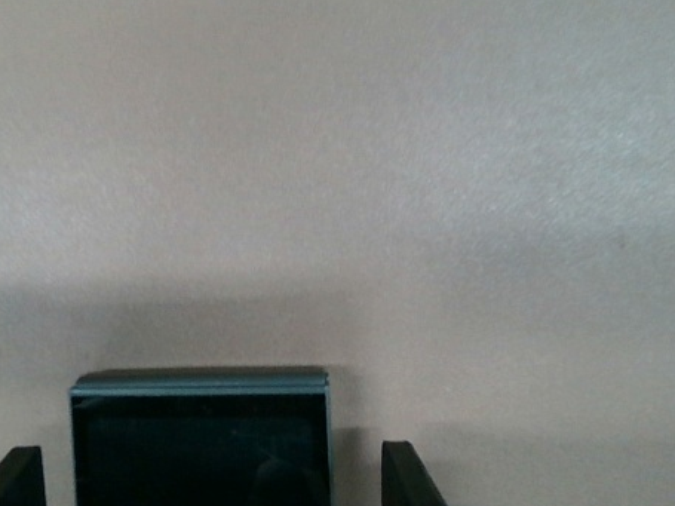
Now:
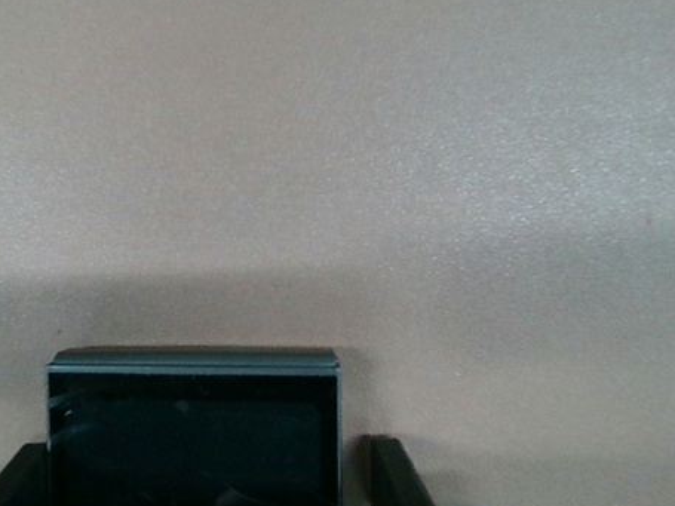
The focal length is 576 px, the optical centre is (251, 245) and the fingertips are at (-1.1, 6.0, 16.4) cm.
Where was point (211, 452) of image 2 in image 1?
[216, 463]
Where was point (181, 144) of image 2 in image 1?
[189, 165]
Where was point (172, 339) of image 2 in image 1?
[180, 358]
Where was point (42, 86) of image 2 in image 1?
[65, 134]
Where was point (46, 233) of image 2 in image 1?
[73, 267]
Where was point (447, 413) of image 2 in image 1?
[443, 403]
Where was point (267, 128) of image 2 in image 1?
[269, 140]
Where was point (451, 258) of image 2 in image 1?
[443, 257]
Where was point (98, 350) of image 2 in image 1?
[115, 374]
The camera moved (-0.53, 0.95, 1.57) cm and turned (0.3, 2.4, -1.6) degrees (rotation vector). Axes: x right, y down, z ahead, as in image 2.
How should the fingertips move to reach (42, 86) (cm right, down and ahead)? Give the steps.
Same point in image 1: (65, 134)
Lens distortion: small
Without the rotation = (65, 134) rotated by (-0.3, -2.4, 1.6) degrees = (41, 130)
Disparity in y = 130 − 86 = 44 px
Pixels from centre = 130 − 245 = -115 px
Depth = (focal length × move down − pixels from centre × move ahead) ÷ disparity = (576 × 0.95 − (-115) × 1.57) ÷ 44 = (547.2 − (-180.55)) ÷ 44 = 727.75 ÷ 44 = 16.5 cm
Right of the camera = (x − centre x) × depth ÷ focal length = (42 − 251) × 16.5 ÷ 576 = -6.0 cm
Down from the camera = (y − centre y) × depth ÷ focal length = (86 − 245) × 16.5 ÷ 576 = -4.6 cm
Offset = (right, down, depth) − fingertips = (-6.0, -4.6, 16.5) − (-1.1, 6.0, 16.4) = (-4.9, -10.6, 0.1) cm
Is that point where the fingertips would close? no
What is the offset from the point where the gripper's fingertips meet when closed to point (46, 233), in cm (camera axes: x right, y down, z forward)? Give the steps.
Same point in image 1: (73, 267)
Lens distortion: small
Without the rotation = (73, 267) rotated by (-0.3, -2.4, 1.6) degrees = (46, 265)
Disparity in y = 265 − 233 = 32 px
Pixels from centre = 265 − 245 = 20 px
Depth = (focal length × move down − pixels from centre × move ahead) ÷ disparity = (576 × 0.95 − 20 × 1.57) ÷ 32 = (547.2 − 31.4) ÷ 32 = 515.8 ÷ 32 = 16.1 cm
Right of the camera = (x − centre x) × depth ÷ focal length = (46 − 251) × 16.1 ÷ 576 = -5.7 cm
Down from the camera = (y − centre y) × depth ÷ focal length = (233 − 245) × 16.1 ÷ 576 = -0.3 cm
Offset = (right, down, depth) − fingertips = (-5.7, -0.3, 16.1) − (-1.1, 6.0, 16.4) = (-4.6, -6.3, -0.3) cm
Is that point where the fingertips would close? no
